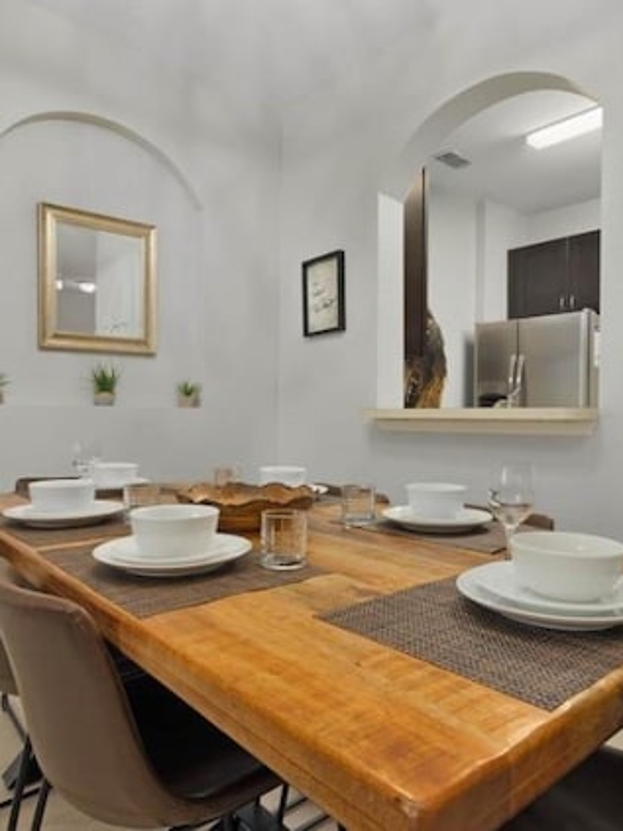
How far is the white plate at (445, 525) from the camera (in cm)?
137.7
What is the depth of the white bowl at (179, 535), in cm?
100.5
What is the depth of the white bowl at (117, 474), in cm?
206.4
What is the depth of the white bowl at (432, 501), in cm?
139.6
